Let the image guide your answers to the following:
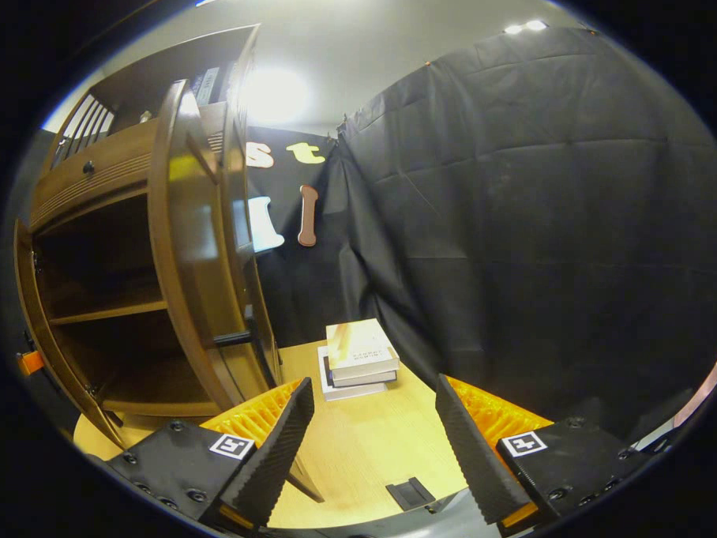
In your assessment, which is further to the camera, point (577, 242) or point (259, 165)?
point (259, 165)

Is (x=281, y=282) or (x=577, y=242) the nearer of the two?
(x=577, y=242)

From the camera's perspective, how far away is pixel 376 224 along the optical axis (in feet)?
3.991

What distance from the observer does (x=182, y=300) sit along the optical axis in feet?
0.358

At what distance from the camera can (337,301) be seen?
1236mm

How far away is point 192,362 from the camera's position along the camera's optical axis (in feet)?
0.366

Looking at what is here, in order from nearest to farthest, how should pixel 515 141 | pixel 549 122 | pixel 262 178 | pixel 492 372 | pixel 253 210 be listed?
1. pixel 549 122
2. pixel 515 141
3. pixel 492 372
4. pixel 253 210
5. pixel 262 178

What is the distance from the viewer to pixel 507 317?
65.2 cm

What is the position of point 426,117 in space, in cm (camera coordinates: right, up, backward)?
(24.9, 66.2, -78.0)

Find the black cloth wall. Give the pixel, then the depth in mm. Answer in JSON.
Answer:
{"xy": [538, 222], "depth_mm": 524}

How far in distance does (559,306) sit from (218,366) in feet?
2.358

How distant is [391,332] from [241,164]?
108.7 centimetres

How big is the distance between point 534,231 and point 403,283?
0.661 meters

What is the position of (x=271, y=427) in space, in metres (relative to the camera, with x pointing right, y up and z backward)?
(-0.039, -0.077, -0.085)

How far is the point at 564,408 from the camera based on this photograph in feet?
1.534

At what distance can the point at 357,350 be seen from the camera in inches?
24.39

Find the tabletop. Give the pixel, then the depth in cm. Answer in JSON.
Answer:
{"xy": [372, 451], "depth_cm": 38.4}

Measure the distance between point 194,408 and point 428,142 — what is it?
112.5cm

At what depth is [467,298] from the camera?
30.51 inches
